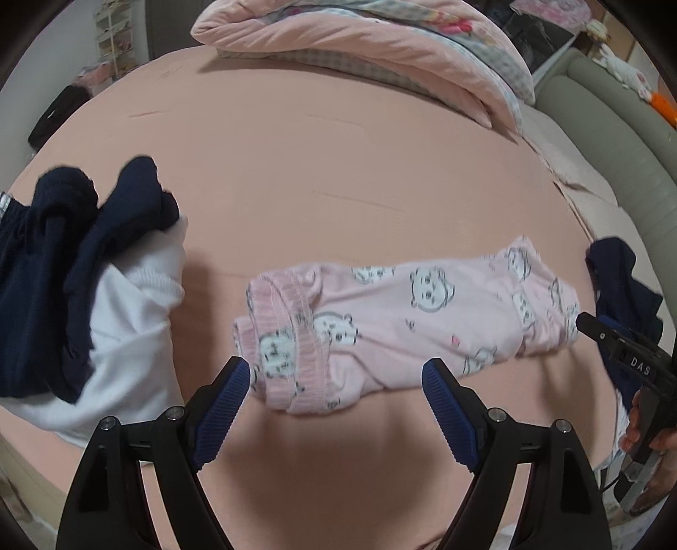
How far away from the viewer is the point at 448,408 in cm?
8.4

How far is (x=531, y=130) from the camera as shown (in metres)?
0.614

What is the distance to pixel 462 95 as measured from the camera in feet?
1.406

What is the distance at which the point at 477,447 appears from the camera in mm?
60

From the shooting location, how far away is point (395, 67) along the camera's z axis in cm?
41.5
